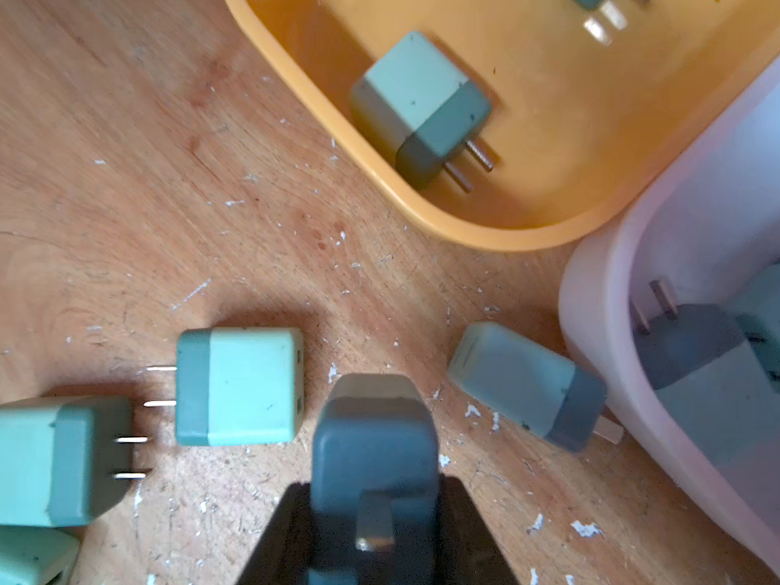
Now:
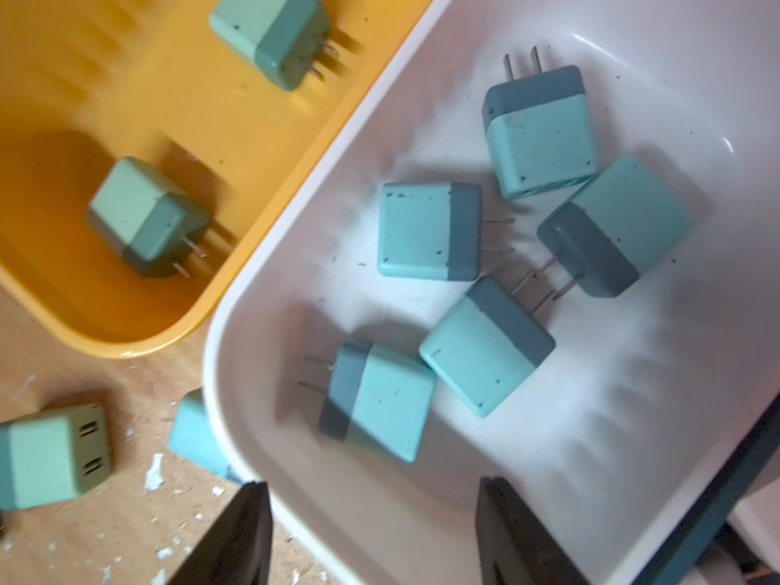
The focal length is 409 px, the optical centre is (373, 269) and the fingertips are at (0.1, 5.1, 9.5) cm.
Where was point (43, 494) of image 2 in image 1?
[246, 430]
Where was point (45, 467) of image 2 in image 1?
[255, 395]
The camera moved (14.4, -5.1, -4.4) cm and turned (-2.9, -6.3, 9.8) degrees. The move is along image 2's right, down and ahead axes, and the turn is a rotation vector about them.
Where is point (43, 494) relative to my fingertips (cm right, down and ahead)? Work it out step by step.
In image 1: (246, 430)
Lens distortion: small
Corrected for the turn = (246, 430) rotated by (2.9, 6.3, -9.8) degrees = (322, 418)
Disparity in x = 322 - 43 = 279 px
Pixels from centre = 322 - 373 = -51 px
Depth = (focal length · move right - pixels from centre · move ahead) / disparity = (409 · 14.4 - (-51) · (-4.4)) / 279 = (5889.6 - 224.4) / 279 = 5665.2 / 279 = 20.3 cm
Right of the camera ≈ -16.4 cm
Down from the camera ≈ 10.4 cm
From the fingertips = (right, down, depth) - fingertips = (-16.4, 10.4, 20.3) - (0.1, 5.1, 9.5) = (-16.5, 5.3, 10.8) cm
Is that point where the fingertips would close? no
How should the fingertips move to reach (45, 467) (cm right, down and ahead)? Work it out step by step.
In image 1: (255, 395)
Lens distortion: small
Corrected for the turn = (255, 395) rotated by (2.9, 6.3, -9.8) degrees = (324, 384)
Disparity in x = 324 - 45 = 279 px
Pixels from centre = 324 - 373 = -49 px
Depth = (focal length · move right - pixels from centre · move ahead) / disparity = (409 · 14.4 - (-49) · (-4.4)) / 279 = (5889.6 - 215.6) / 279 = 5674 / 279 = 20.3 cm
Right of the camera ≈ -16.3 cm
Down from the camera ≈ 9.2 cm
From the fingertips = (right, down, depth) - fingertips = (-16.3, 9.2, 20.3) - (0.1, 5.1, 9.5) = (-16.4, 4.1, 10.8) cm
Is that point where the fingertips would close? no
